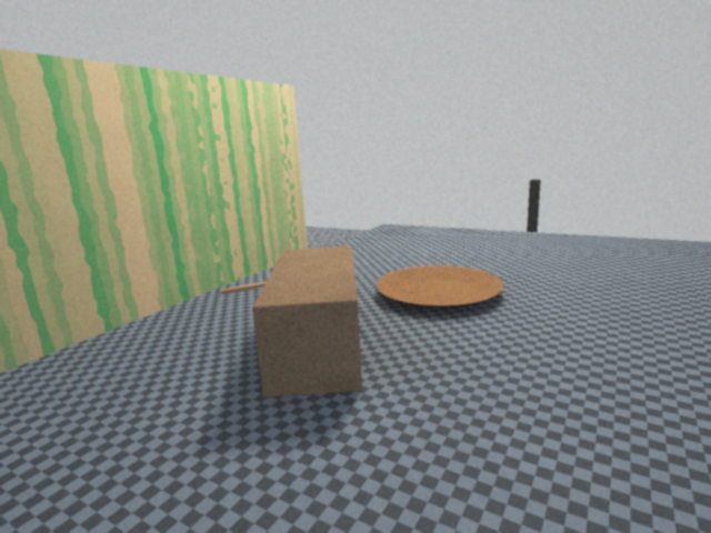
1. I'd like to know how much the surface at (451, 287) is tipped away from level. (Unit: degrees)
Roughly 0°
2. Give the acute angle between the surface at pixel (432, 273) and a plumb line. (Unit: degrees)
Roughly 68°
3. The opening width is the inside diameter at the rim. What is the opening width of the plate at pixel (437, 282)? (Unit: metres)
Roughly 0.154 m
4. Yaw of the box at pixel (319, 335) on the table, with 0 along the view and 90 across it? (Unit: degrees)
Roughly 1°
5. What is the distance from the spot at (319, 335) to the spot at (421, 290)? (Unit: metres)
Roughly 0.264 m
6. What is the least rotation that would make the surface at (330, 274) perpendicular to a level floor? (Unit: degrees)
Roughly 90°
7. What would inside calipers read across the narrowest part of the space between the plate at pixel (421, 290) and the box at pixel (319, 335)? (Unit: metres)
Roughly 0.035 m
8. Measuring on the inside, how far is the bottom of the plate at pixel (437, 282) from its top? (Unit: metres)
Roughly 0.012 m
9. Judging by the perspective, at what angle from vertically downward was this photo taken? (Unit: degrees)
Roughly 74°
